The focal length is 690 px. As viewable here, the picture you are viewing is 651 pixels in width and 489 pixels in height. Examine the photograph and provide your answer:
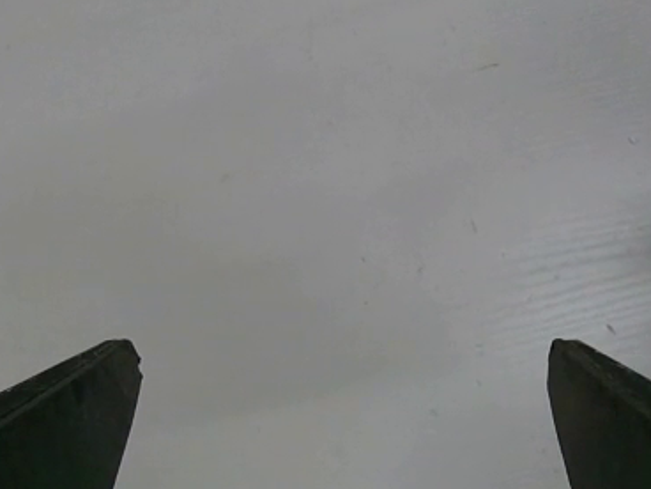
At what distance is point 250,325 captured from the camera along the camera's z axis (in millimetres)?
348

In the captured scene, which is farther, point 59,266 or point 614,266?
point 59,266

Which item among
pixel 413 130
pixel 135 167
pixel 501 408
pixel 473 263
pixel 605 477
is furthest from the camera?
pixel 135 167

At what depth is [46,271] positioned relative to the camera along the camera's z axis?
382 mm

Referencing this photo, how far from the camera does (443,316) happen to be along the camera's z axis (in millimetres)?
328

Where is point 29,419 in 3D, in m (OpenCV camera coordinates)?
(-0.045, 0.026, 0.106)

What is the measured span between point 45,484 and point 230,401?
23.2 centimetres

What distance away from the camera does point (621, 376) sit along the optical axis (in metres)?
0.11

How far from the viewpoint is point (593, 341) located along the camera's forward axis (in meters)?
0.31

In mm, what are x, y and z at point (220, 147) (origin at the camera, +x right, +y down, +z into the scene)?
(-56, -52, 381)

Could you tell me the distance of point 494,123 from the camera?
0.35 meters

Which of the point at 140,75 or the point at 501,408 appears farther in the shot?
the point at 140,75

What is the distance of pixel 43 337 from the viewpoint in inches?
14.63

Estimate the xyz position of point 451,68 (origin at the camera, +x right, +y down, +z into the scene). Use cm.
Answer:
(6.7, -9.2, 36.5)

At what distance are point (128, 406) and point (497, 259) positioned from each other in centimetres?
22.3

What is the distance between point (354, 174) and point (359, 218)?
0.02m

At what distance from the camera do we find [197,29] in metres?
0.41

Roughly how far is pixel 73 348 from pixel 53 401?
0.881ft

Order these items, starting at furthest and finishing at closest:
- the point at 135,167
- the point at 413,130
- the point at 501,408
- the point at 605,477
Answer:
the point at 135,167
the point at 413,130
the point at 501,408
the point at 605,477

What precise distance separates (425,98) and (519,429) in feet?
0.57

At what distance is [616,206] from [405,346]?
12.1cm

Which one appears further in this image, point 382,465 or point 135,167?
point 135,167

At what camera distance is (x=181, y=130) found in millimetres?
389
